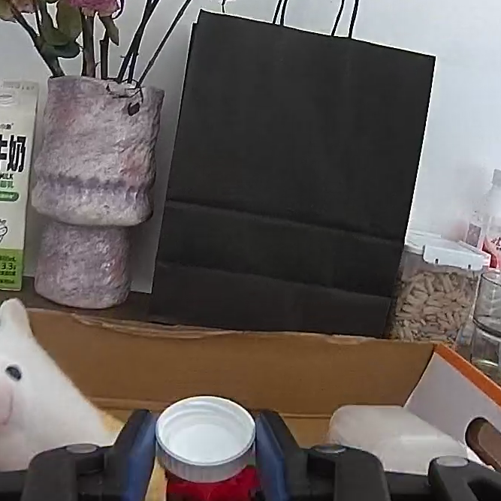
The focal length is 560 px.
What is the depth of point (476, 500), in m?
0.08
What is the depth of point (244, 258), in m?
0.58
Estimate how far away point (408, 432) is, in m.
0.32
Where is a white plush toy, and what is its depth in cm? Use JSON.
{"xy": [5, 392], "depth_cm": 19.6}
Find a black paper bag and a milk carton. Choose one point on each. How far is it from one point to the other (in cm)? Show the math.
Black paper bag: at (301, 131), depth ≈ 55.0 cm
Milk carton: at (1, 117), depth ≈ 55.5 cm
Gap across the image ≈ 31.7 cm
Depth gap = 55.5 − 55.0 = 0.5 cm
Distance = √(gap across the image² + depth gap²) = √(31.7² + 0.5²) = 31.7 cm
